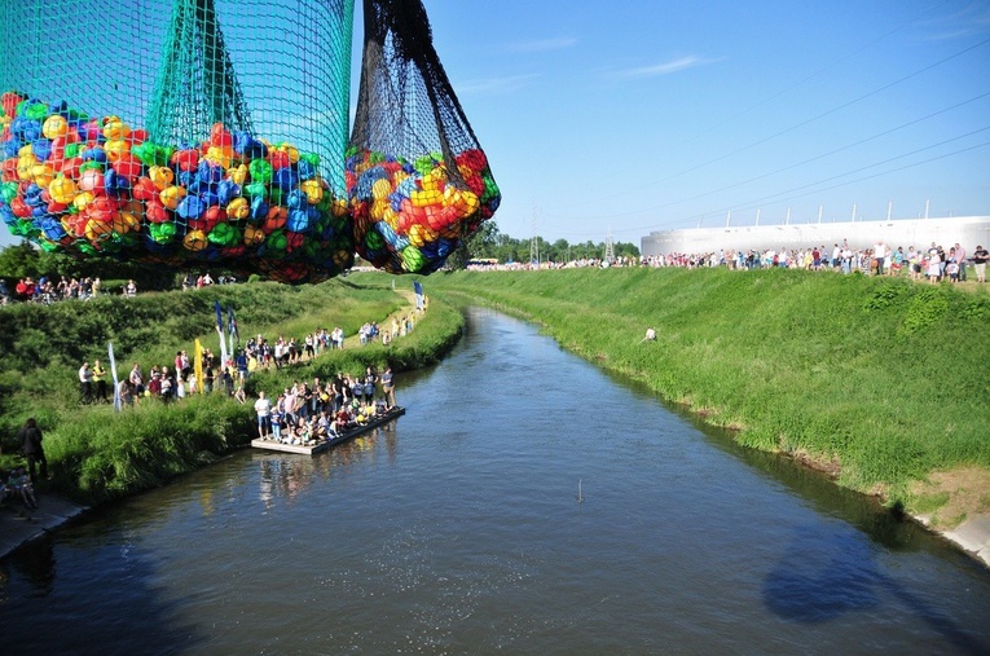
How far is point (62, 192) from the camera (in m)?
3.328
